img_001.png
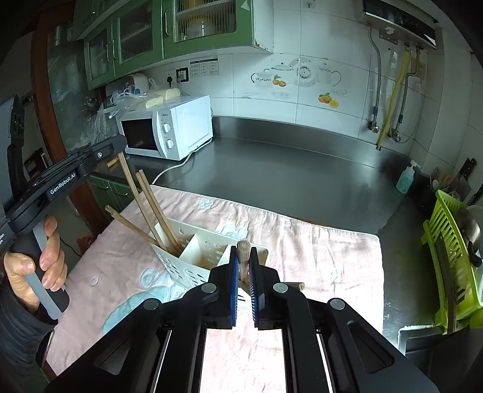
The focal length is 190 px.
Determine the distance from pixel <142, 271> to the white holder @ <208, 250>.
Somewhere around 20.1 centimeters.

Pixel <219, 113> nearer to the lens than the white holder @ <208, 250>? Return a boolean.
false

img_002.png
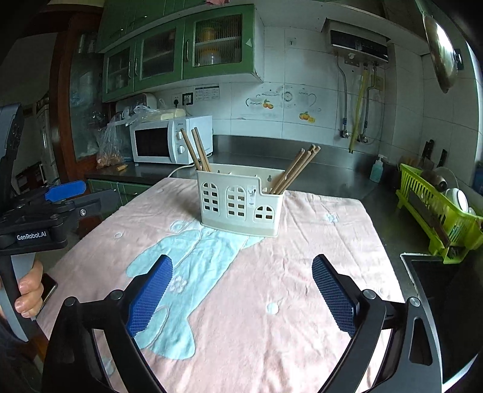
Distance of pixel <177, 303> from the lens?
Approximately 26.8 centimeters.

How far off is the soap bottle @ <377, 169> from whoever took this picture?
Its depth is about 82.9 centimeters.

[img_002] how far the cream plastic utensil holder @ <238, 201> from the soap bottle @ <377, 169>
90.5 centimeters or so.

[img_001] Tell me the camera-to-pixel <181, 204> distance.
Close to 55.8 centimeters.

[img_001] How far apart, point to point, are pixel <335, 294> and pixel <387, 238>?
Around 30.4 centimeters.

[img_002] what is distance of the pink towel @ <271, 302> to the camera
Looks like 27.6 centimeters.

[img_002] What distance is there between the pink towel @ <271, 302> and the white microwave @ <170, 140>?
Approximately 87.4 centimeters.

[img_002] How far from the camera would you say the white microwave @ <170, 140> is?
86.7 centimeters from the camera.

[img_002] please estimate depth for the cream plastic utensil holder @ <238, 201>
About 40.0 centimeters from the camera.

